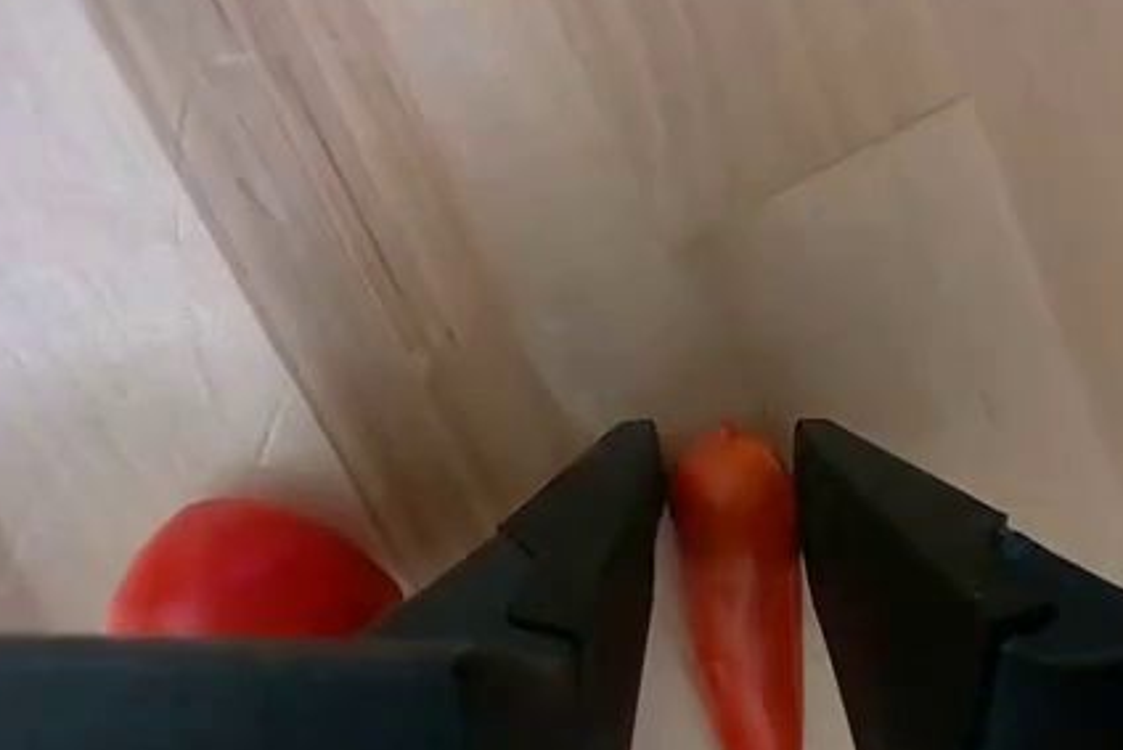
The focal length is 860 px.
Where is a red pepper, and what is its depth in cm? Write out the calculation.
Pixel: (732, 491)
Opposite edges: (688, 617), (799, 605)
Span in the image = √((799 − 688)² + (617 − 605)²) = 112 px
Real span ≈ 1.3 cm
Distance = focal length × real span ÷ span in the image = 860 × 1.3 ÷ 112 = 10.0 cm
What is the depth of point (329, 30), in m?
0.093
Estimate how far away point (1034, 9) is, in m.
0.114
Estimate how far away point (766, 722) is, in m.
0.101
